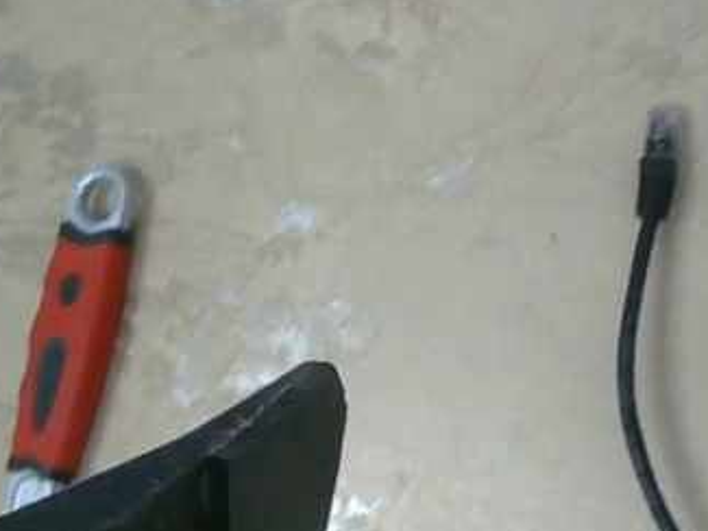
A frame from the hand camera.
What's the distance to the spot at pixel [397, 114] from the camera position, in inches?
Somewhere near 15.7 inches.
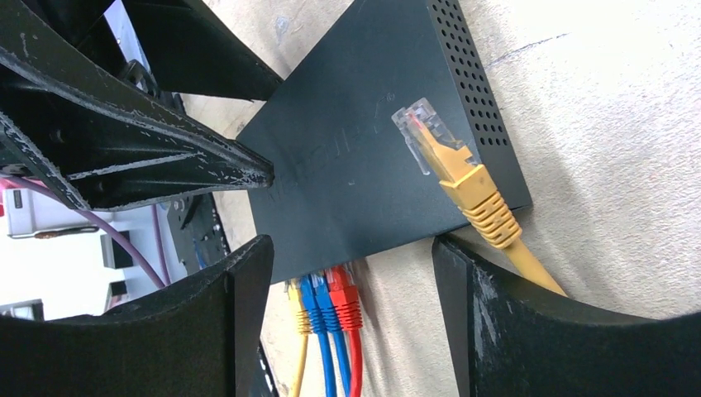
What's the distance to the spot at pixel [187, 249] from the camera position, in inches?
Somewhere near 15.6 inches.
